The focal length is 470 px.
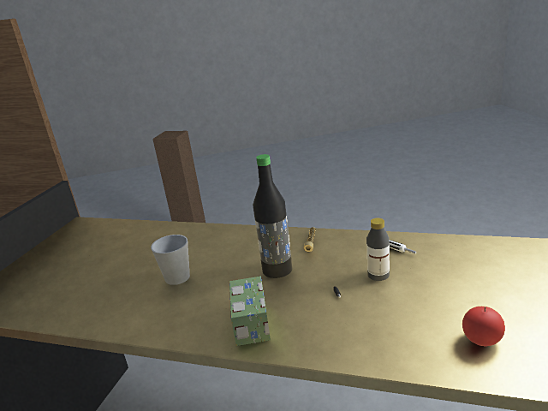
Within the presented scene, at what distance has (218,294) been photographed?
3.677ft

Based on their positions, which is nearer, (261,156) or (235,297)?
(235,297)

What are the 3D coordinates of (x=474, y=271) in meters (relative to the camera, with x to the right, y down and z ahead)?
(0.465, 0.152, 1.087)

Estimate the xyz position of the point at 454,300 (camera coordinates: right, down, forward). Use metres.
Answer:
(0.384, 0.203, 1.000)

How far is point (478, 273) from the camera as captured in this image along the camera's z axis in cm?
107.7

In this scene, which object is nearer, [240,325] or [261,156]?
[240,325]

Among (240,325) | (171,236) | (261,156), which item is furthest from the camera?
(171,236)

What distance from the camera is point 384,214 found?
286.0cm

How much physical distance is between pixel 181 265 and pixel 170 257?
0.132ft

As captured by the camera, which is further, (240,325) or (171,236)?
(171,236)

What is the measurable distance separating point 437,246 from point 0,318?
1.083 metres

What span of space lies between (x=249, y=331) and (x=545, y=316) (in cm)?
58.7

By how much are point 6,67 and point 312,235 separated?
1611 mm

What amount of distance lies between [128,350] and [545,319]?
847 mm

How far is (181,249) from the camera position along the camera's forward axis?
1136mm

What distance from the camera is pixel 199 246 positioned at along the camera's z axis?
134.0cm

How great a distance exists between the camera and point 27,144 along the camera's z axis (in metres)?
2.202

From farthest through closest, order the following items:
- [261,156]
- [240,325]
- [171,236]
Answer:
[171,236], [261,156], [240,325]

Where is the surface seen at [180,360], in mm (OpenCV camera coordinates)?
(-192, 318, 969)

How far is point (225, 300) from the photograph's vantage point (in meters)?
1.096

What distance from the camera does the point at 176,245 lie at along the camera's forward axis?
120.8cm

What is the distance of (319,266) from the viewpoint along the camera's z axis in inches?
46.32

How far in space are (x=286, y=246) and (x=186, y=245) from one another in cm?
24.4
